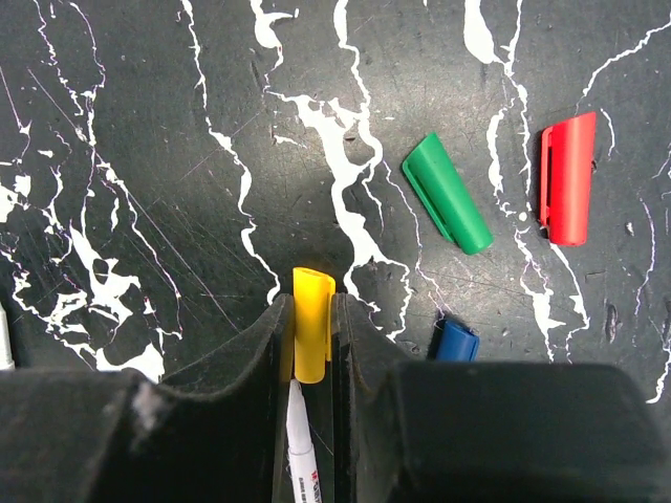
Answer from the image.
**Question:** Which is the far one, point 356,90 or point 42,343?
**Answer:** Point 42,343

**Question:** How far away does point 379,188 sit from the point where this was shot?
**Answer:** About 144 mm

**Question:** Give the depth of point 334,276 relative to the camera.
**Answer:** About 151 mm

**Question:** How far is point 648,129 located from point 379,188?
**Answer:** About 91 mm

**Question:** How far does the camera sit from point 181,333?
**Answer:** About 158 mm

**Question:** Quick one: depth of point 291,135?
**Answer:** About 142 mm

